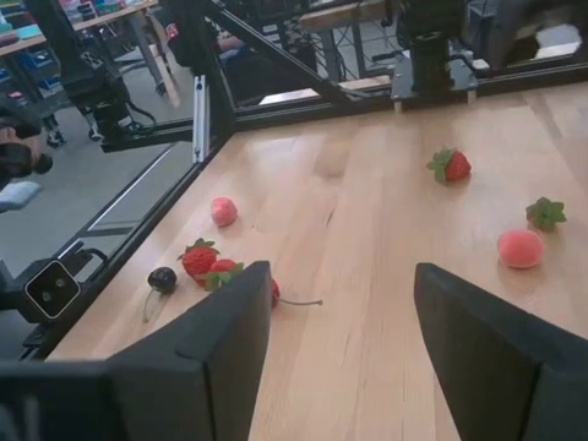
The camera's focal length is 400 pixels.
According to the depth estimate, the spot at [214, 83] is 27.5 in from the camera.
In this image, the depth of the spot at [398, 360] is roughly 10.4 in.
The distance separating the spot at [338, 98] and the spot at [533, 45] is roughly 17.3 in.
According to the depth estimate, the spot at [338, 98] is 26.1 in from the camera.
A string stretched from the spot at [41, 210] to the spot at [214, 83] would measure 131.1 in.
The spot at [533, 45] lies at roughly 9.4 in from the camera.
